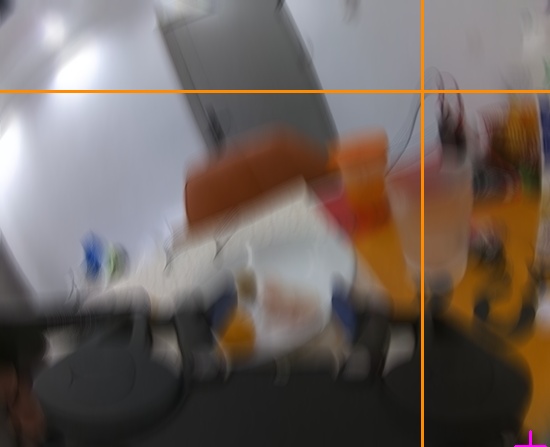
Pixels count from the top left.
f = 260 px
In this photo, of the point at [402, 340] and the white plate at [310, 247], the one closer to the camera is the point at [402, 340].
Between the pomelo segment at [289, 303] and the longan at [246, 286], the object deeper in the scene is the longan.
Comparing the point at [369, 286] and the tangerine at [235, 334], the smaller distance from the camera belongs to the tangerine at [235, 334].
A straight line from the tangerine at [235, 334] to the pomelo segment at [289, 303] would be 0.06 m long.
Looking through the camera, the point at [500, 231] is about 0.22 m away.
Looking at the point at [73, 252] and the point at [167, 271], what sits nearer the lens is the point at [167, 271].
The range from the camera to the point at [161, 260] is 0.56 m.
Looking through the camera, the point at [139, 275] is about 0.52 m away.
